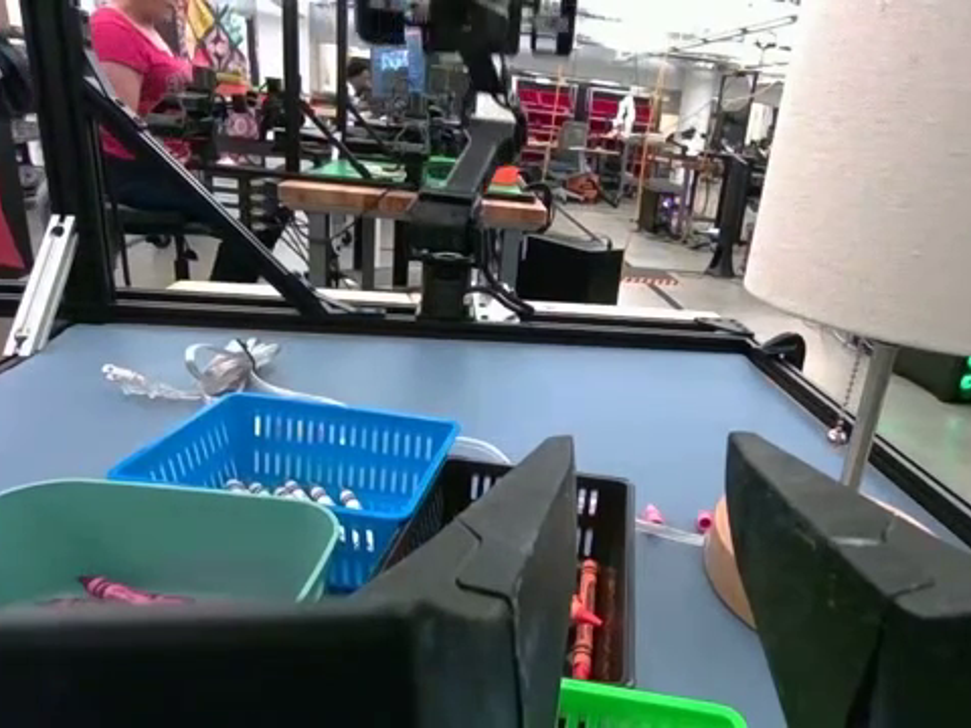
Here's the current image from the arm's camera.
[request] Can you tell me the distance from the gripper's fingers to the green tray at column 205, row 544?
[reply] About 0.295 m.
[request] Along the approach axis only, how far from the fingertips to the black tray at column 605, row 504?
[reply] About 0.227 m.
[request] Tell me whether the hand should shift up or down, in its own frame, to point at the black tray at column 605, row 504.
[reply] Down.
